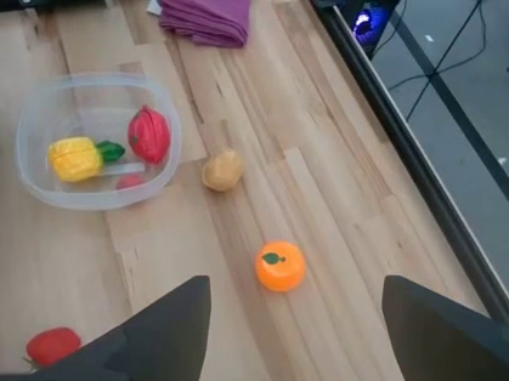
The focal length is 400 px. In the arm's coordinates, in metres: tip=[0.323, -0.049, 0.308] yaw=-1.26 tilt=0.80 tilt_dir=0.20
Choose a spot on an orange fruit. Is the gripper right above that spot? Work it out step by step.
Orange fruit: pixel (281, 266)
Going straight down, the gripper lands at: (239, 370)
Error right in the picture ≈ 0.038 m
Error up in the picture ≈ 0.099 m
Picture right, in the arm's axes = (cos(yaw), sin(yaw)) = (cos(-1.26), sin(-1.26)) = (0.306, -0.952)
Picture up, in the arm's axes = (-sin(yaw), cos(yaw)) = (0.952, 0.306)
Move = error right * picture right + error up * picture up = 0.038 * (0.306, -0.952) + 0.099 * (0.952, 0.306) = (0.106, -0.006) m
Target = tip + move = (0.323, -0.049) + (0.106, -0.006) = (0.429, -0.055) m
Distance to move = sqrt(0.106^2 + (-0.006)^2) = 0.106 m
Lined up (within 0.02 m)? 0.106 >= 0.02, so no
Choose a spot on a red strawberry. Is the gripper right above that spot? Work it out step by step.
Red strawberry: pixel (54, 343)
Going straight down, the gripper lands at: (239, 370)
Error right in the picture ≈ -0.176 m
Error up in the picture ≈ 0.019 m
Picture right, in the arm's axes = (cos(yaw), sin(yaw)) = (cos(-1.26), sin(-1.26)) = (0.306, -0.952)
Picture up, in the arm's axes = (-sin(yaw), cos(yaw)) = (0.952, 0.306)
Move = error right * picture right + error up * picture up = -0.176 * (0.306, -0.952) + 0.019 * (0.952, 0.306) = (-0.036, 0.173) m
Target = tip + move = (0.323, -0.049) + (-0.036, 0.173) = (0.287, 0.124) m
Distance to move = sqrt((-0.036)^2 + 0.173^2) = 0.177 m
Lined up (within 0.02 m)? 0.177 >= 0.02, so no
